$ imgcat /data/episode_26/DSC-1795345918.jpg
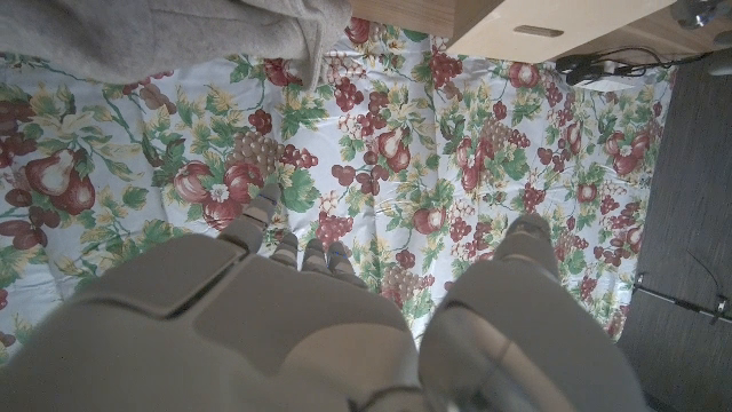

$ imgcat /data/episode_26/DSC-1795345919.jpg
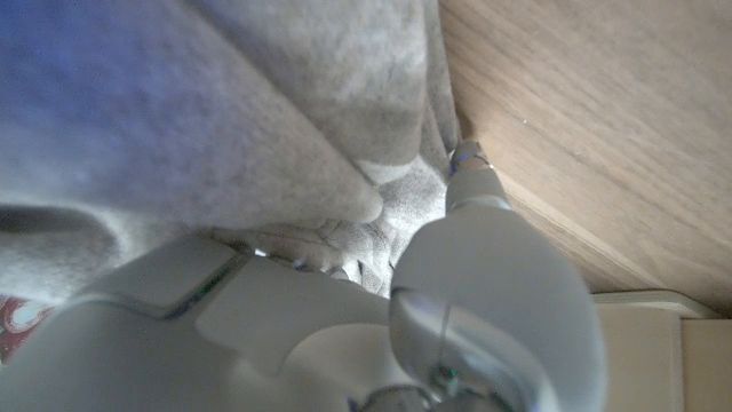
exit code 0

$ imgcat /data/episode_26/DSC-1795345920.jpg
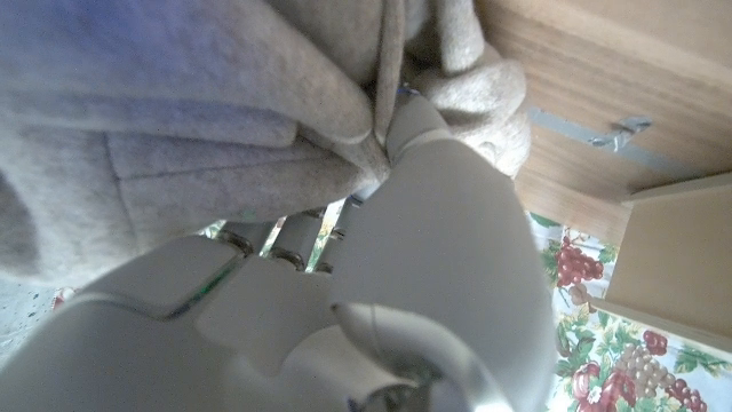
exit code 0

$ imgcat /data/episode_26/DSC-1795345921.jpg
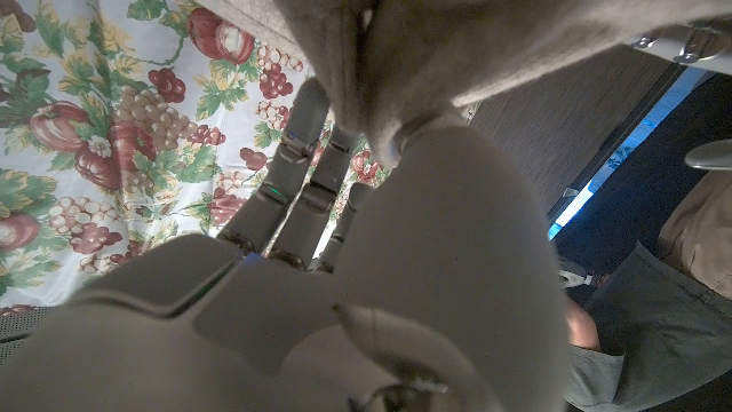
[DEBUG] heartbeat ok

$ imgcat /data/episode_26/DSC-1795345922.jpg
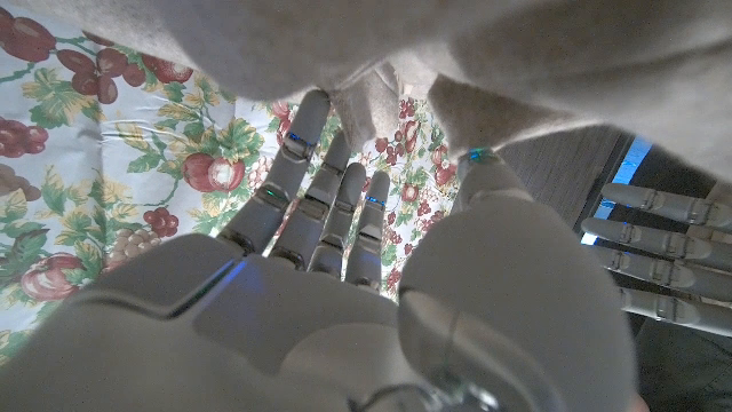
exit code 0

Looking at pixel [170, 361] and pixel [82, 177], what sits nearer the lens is pixel [170, 361].
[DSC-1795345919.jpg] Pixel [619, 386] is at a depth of 189 mm.
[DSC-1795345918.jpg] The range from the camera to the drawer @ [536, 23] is 268 mm.
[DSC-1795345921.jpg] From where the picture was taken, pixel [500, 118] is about 1857 mm away.
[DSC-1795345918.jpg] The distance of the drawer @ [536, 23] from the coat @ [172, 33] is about 327 mm.
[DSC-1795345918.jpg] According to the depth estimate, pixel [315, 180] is 514 mm from the camera.
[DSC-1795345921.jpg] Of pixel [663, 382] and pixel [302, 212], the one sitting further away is pixel [663, 382].
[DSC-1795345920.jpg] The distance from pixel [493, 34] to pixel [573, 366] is 532 mm.
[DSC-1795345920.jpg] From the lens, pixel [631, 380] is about 458 mm away.
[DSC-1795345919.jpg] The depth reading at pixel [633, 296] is 213 mm.
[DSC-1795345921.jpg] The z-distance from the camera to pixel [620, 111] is 1637 mm.
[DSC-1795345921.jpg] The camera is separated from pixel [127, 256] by 491 mm.
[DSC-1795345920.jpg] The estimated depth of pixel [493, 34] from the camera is 141 mm.
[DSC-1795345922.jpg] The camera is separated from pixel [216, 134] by 403 mm.
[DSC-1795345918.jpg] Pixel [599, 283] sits 881 mm from the camera.
